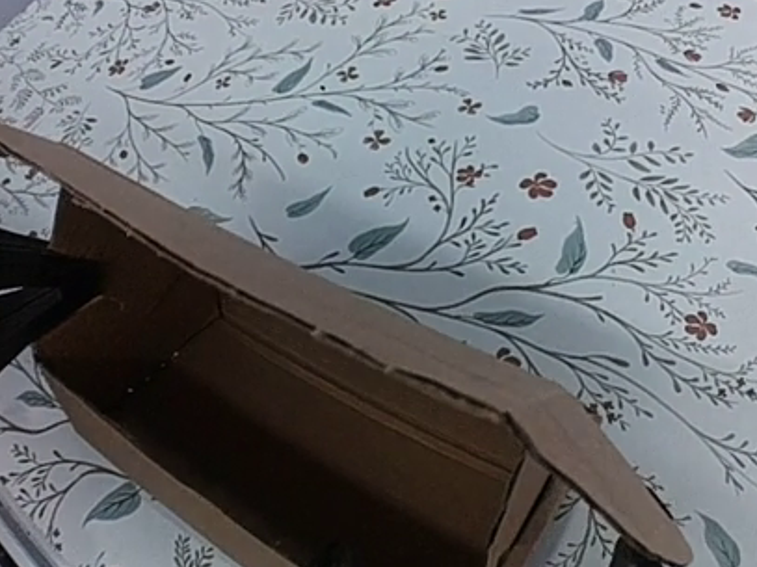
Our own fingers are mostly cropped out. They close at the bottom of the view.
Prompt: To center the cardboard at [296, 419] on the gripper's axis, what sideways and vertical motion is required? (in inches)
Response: 2.9 in to the left and 3.4 in down

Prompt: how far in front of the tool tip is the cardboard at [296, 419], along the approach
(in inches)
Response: 5.3 in

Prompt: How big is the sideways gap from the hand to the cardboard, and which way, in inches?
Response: 2.9 in to the left

